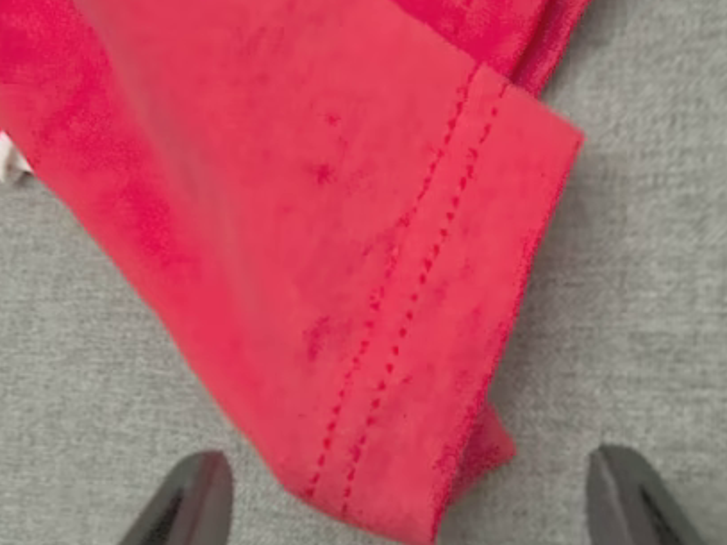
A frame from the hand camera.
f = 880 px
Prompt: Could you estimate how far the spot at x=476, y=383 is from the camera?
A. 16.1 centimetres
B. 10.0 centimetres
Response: B

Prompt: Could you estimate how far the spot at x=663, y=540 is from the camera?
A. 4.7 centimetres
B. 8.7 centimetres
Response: B

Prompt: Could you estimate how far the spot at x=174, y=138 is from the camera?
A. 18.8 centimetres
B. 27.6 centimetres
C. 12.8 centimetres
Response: C

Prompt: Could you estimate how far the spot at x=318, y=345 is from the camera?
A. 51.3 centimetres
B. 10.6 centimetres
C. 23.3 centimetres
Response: B

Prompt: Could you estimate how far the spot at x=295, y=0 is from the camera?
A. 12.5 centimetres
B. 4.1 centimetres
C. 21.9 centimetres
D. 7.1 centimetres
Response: A

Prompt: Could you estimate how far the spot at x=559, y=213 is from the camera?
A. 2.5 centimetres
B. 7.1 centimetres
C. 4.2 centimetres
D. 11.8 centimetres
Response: D

